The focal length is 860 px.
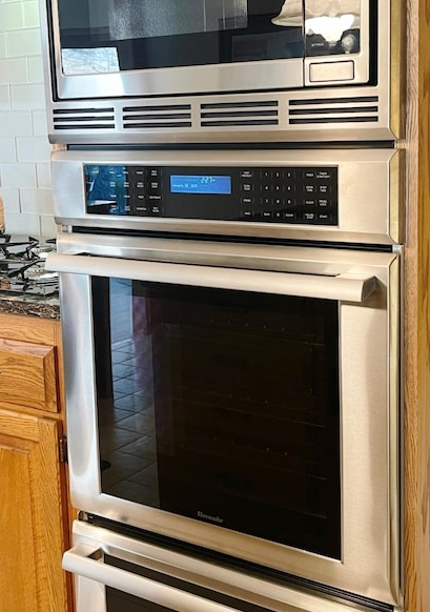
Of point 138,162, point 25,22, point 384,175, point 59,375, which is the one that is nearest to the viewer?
point 384,175

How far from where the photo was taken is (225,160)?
4.77 ft

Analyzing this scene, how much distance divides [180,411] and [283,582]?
13.7 inches

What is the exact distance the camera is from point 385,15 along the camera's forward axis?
1.23 meters

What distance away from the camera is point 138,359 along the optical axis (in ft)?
5.43

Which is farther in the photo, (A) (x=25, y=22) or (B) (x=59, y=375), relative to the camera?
(A) (x=25, y=22)

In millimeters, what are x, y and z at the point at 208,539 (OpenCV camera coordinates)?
(-12, 426, 1619)

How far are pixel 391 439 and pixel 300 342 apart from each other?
0.69 ft

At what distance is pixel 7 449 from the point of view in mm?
1962

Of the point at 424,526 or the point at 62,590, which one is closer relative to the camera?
the point at 424,526

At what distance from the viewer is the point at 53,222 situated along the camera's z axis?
263 cm

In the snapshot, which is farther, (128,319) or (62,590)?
(62,590)

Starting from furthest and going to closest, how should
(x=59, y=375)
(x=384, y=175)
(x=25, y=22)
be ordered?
1. (x=25, y=22)
2. (x=59, y=375)
3. (x=384, y=175)

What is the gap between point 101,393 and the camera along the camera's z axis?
171 centimetres

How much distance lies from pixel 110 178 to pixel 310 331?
0.49 metres

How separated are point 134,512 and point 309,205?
0.73 m

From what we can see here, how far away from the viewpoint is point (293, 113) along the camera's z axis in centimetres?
136

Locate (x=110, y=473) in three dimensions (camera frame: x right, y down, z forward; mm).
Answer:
(-206, 331, 1742)

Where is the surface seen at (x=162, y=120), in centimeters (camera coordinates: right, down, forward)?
(-9, -33, 152)

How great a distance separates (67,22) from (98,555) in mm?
1055

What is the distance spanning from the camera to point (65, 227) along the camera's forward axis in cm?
172

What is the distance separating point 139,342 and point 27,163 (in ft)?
4.00

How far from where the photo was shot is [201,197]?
150 cm
